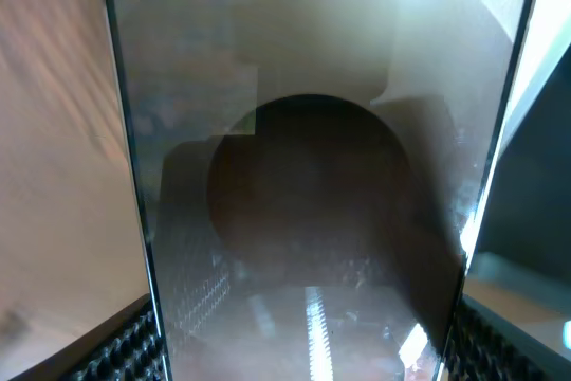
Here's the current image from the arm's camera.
Input: Report the horizontal and vertical correction that brings the gripper in line with the phone.
Output: right by 0.2 cm and up by 5.5 cm
Input: Give the depth of the phone relative to the camera.
Output: around 7.7 cm
